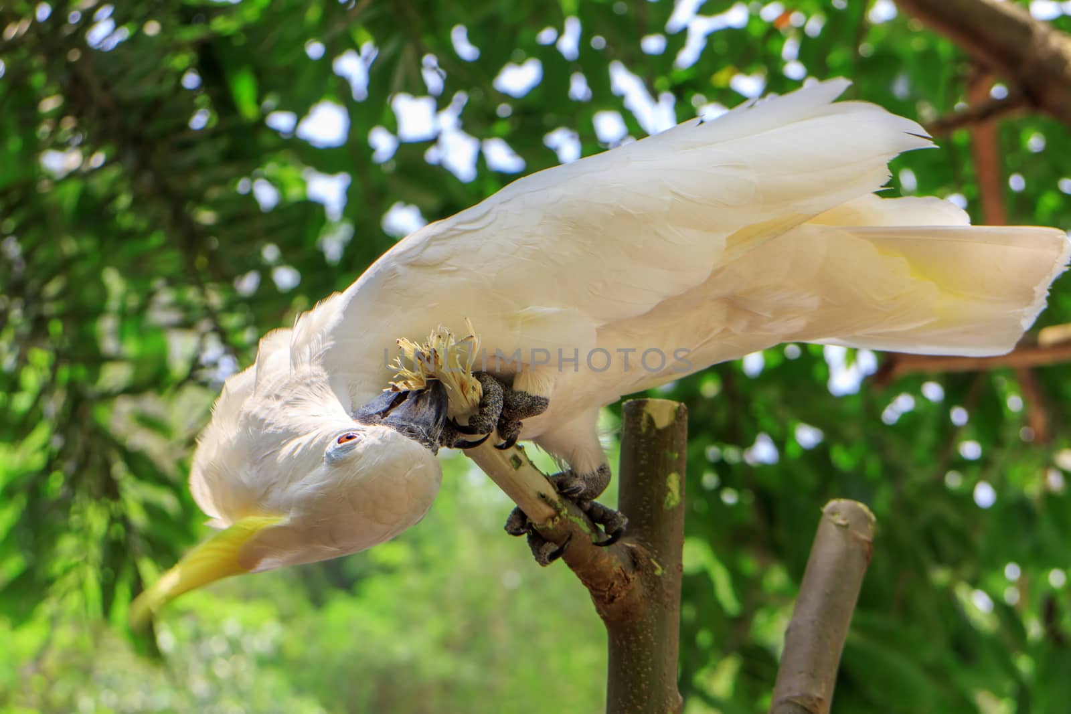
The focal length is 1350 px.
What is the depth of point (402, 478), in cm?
55.1
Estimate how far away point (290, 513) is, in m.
0.569
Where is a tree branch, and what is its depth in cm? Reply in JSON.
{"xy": [559, 522], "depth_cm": 63.6}
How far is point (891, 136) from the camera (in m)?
0.667
